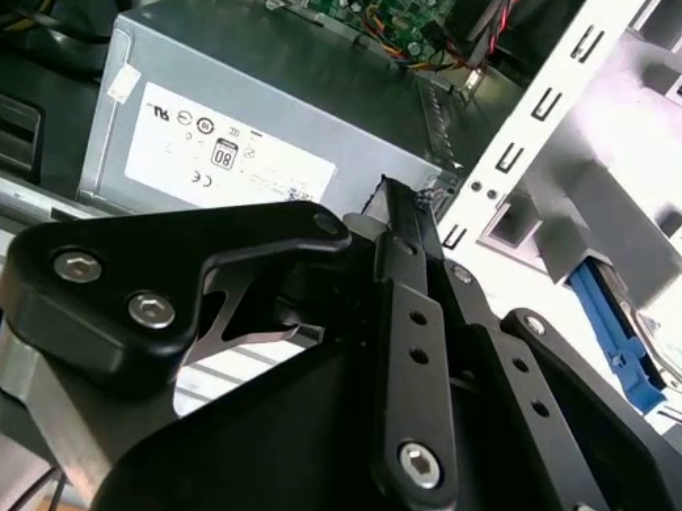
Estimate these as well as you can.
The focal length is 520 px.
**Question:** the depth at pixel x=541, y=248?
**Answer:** 15 in.

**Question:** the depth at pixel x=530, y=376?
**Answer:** 4 in.

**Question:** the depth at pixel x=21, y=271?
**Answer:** 3 in.

